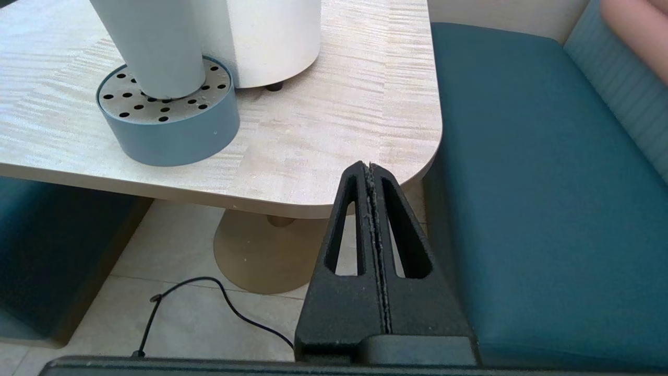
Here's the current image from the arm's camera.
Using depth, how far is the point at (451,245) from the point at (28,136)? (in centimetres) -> 68.3 cm
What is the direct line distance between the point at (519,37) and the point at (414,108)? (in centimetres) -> 111.3 cm
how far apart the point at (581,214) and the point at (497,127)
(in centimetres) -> 29.0 cm
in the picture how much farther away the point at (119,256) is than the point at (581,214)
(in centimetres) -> 32.8 cm
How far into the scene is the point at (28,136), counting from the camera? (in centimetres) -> 33.0 cm
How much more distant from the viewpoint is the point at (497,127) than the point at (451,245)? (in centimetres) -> 16.7 cm
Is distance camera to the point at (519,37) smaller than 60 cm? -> no
